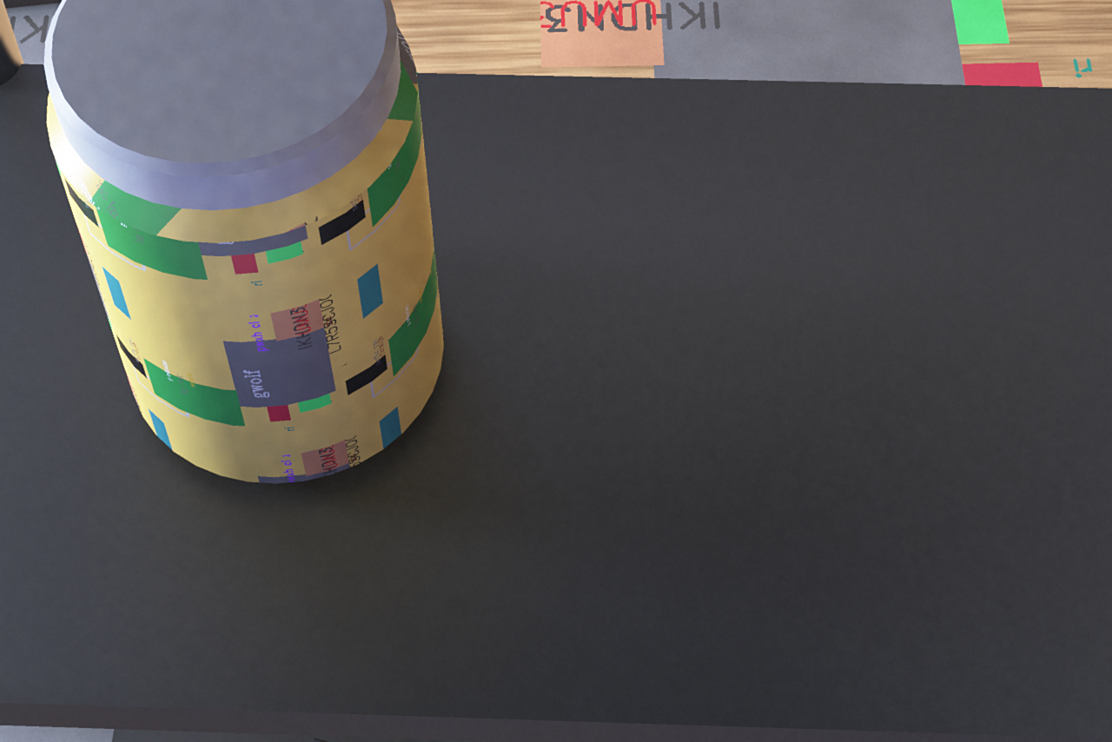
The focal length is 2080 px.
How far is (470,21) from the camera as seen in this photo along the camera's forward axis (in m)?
1.008

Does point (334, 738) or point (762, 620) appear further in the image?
point (334, 738)

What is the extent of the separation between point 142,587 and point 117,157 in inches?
5.10

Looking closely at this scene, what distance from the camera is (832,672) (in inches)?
19.67

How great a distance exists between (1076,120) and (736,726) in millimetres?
214

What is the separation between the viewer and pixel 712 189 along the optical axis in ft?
1.910

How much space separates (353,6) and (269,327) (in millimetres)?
74

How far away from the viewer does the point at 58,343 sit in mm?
556

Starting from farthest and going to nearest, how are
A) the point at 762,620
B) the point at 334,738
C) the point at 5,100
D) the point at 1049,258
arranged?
the point at 334,738
the point at 5,100
the point at 1049,258
the point at 762,620

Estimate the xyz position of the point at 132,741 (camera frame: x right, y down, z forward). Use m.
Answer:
(-0.160, 0.140, 0.787)

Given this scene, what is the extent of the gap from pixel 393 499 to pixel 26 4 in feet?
1.876

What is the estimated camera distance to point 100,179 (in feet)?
1.462

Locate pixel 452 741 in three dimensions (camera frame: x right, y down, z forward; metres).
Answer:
(-0.039, 0.140, 0.785)

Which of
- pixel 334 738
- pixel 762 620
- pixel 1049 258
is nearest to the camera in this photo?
pixel 762 620

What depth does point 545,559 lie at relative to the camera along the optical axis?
518 mm

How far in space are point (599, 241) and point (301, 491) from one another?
0.361ft

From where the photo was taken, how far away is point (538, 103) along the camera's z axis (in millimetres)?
600

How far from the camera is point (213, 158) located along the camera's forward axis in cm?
42.8

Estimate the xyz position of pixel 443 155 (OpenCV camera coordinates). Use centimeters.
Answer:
(-3.2, -6.1, 59.0)

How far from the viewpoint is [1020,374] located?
1.793ft

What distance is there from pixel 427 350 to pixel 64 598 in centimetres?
10.8

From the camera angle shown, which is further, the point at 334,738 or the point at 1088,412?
the point at 334,738
